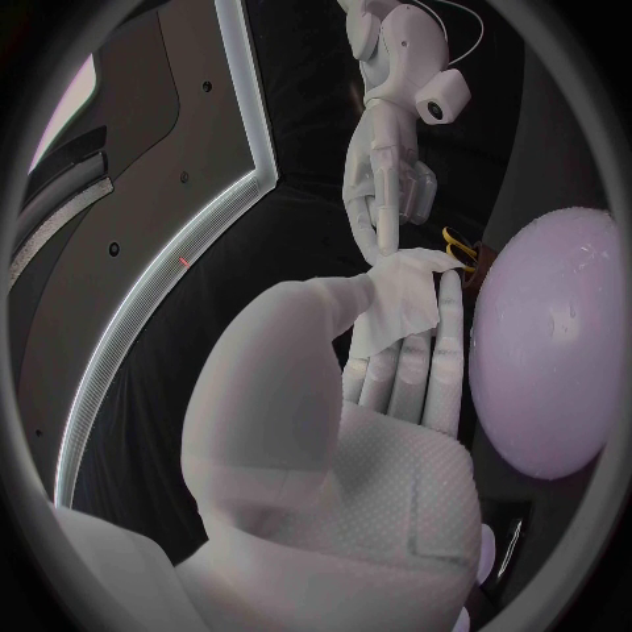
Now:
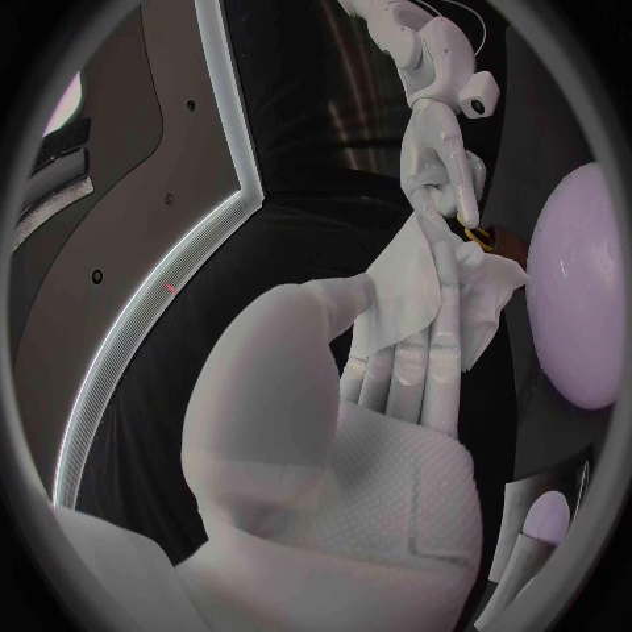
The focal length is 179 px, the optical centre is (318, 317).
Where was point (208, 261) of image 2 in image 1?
[221, 237]
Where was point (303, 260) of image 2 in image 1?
[310, 245]
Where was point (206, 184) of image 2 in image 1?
[221, 164]
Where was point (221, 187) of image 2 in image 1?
[236, 166]
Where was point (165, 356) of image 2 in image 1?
[176, 325]
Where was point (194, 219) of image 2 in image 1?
[208, 196]
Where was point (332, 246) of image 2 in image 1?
[339, 235]
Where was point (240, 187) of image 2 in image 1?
[254, 167]
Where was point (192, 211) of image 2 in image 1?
[207, 189]
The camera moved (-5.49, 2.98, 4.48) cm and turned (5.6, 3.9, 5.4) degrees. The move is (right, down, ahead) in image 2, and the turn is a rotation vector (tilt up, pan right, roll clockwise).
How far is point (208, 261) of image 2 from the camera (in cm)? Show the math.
Match in image 1: (221, 237)
Lens distortion: too large to triangulate
Depth ≈ 108.1 cm
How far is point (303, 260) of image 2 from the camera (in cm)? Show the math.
Match in image 1: (310, 245)
Lens distortion: too large to triangulate
Depth ≈ 90.6 cm
